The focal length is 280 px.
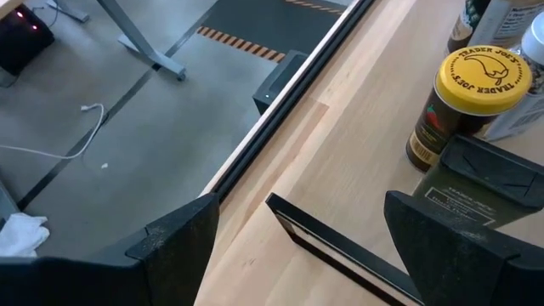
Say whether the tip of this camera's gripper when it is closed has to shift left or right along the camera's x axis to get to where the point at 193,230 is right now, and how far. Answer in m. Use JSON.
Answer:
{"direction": "left", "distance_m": 0.034}

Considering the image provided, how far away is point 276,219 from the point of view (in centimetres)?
41.3

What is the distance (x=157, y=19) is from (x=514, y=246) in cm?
249.8

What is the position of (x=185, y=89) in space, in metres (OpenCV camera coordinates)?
(-0.546, -0.406, 1.703)

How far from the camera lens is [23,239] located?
1.394 m

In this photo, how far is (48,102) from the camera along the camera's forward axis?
6.386 ft

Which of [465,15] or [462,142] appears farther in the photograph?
[465,15]

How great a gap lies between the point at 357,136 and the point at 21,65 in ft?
9.556

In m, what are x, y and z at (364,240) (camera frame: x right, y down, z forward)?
(0.078, 0.074, 0.238)

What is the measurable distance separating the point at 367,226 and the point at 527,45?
17.1cm

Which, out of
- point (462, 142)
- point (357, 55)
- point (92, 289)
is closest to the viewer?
point (92, 289)

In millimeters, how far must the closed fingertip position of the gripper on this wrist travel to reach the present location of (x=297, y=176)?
167

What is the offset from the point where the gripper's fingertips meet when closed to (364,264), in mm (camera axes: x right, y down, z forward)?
(56, 62, 92)

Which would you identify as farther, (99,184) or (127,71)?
(127,71)

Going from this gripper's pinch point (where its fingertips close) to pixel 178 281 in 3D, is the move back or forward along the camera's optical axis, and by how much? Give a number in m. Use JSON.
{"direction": "back", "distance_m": 0.037}

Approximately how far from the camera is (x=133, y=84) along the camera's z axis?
1.827 meters

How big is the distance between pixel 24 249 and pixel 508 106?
1.925 metres

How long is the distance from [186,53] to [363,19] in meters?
1.558

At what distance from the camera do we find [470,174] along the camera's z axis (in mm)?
168

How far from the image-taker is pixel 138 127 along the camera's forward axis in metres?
1.651

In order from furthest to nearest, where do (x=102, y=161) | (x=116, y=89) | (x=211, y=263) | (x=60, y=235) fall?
1. (x=116, y=89)
2. (x=102, y=161)
3. (x=60, y=235)
4. (x=211, y=263)

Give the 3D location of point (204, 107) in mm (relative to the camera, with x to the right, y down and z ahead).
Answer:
(-405, -278, 1605)

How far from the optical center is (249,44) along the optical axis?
1759 millimetres

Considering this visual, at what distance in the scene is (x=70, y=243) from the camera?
1.399m

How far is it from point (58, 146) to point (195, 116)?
939 mm

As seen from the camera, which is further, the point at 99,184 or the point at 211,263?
the point at 99,184

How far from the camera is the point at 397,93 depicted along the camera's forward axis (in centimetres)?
29.6
